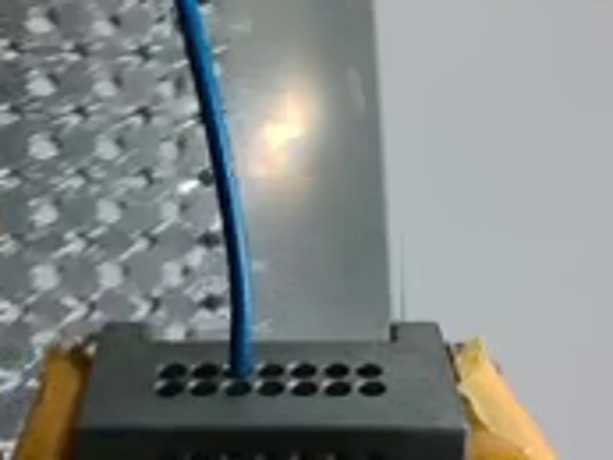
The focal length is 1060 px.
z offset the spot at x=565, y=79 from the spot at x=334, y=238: 86.2 centimeters
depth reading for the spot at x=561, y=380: 114.5 centimeters
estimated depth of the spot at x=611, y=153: 121.1 centimeters
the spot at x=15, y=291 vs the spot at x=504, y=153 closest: the spot at x=15, y=291
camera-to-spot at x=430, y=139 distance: 114.5 centimeters
